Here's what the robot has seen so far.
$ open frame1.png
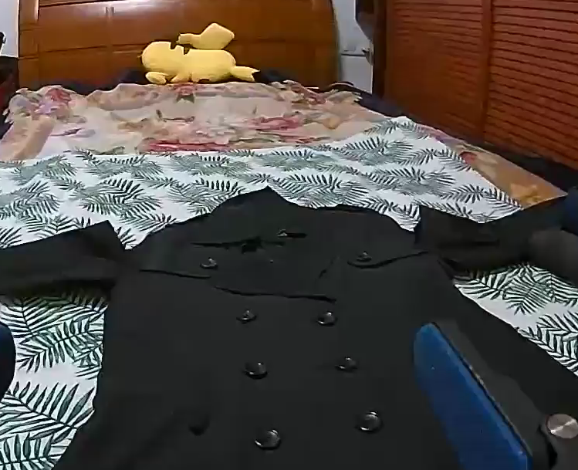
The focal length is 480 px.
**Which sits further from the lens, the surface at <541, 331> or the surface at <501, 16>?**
surface at <501, 16>

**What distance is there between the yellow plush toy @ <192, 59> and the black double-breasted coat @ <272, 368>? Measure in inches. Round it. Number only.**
59

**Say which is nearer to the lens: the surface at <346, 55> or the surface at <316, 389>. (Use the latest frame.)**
surface at <316, 389>

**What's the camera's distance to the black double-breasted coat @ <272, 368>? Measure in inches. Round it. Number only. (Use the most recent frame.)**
17

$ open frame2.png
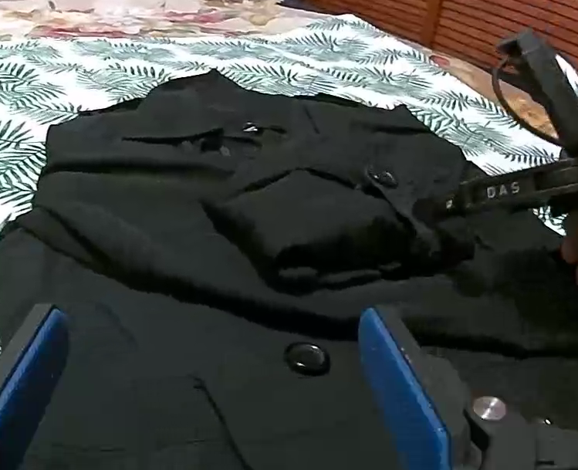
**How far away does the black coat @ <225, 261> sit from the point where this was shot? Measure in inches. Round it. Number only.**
11

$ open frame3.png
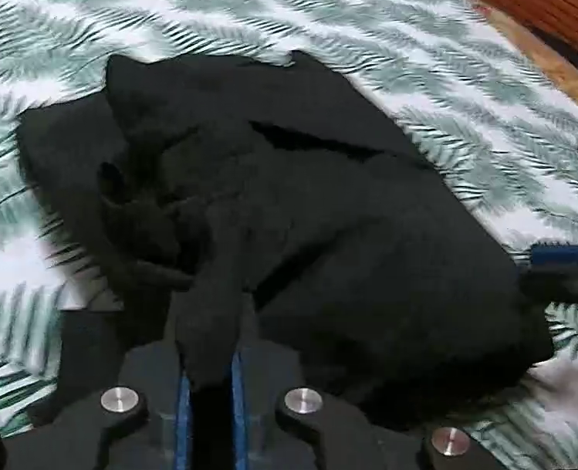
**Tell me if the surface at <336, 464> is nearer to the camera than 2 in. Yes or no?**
No

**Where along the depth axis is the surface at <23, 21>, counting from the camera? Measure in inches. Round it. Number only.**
16

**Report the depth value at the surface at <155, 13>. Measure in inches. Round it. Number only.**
20

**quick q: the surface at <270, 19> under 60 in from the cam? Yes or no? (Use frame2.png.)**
Yes

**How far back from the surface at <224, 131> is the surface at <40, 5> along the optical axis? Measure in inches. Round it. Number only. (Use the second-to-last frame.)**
23

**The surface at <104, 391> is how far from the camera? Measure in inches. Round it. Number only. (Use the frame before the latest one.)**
7

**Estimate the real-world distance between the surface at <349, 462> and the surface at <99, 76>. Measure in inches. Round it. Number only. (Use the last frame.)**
15

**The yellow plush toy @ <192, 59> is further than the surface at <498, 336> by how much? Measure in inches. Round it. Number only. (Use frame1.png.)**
47

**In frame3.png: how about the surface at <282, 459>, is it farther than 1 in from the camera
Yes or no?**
Yes

